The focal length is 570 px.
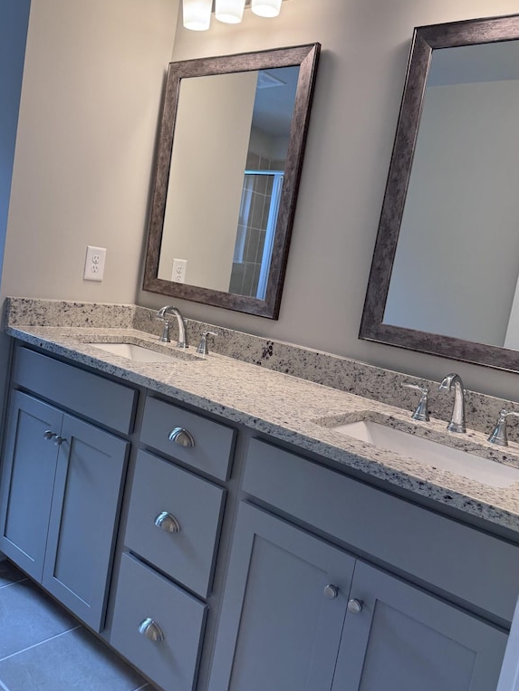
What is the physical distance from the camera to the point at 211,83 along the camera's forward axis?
1.99 metres

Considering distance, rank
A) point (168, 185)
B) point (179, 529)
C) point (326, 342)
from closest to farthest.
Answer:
1. point (179, 529)
2. point (326, 342)
3. point (168, 185)

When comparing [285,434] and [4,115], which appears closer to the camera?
[285,434]

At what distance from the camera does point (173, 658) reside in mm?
1380

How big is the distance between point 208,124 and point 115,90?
34 centimetres

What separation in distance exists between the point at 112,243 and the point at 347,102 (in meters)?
0.97

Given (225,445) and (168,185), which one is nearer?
(225,445)

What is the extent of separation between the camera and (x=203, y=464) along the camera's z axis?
132 centimetres

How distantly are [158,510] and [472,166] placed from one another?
117cm

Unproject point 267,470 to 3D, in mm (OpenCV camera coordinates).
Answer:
(17, 262, 1200)

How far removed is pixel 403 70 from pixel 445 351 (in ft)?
2.59

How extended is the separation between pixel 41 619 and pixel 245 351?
3.38 feet

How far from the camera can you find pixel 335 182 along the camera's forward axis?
1.70m

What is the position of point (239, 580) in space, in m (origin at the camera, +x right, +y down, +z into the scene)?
(-0.04, 0.51, 1.25)

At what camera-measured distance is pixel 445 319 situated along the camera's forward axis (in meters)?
1.48

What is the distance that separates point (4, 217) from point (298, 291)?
957mm

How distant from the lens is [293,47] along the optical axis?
1756 millimetres

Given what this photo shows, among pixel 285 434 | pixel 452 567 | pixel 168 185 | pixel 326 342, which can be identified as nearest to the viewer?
pixel 452 567

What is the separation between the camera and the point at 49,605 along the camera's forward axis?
6.00ft

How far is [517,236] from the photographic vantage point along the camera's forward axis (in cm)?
137

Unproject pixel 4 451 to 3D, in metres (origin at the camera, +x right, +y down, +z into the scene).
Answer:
(-0.85, 0.35, 1.90)

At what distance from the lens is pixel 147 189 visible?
217cm

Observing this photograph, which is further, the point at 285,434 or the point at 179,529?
the point at 179,529
